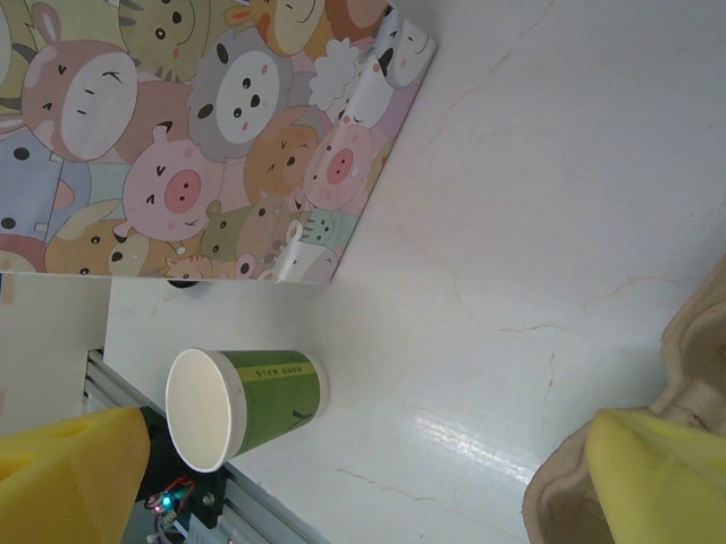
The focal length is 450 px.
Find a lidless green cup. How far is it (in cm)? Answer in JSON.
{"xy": [233, 401], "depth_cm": 29.8}
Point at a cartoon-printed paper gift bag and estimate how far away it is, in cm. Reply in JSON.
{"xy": [187, 138], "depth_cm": 23.4}
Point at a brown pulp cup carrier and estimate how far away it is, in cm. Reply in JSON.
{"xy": [560, 507], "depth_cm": 23.4}
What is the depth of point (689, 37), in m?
0.23
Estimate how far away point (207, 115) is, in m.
0.23
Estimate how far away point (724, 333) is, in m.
0.20
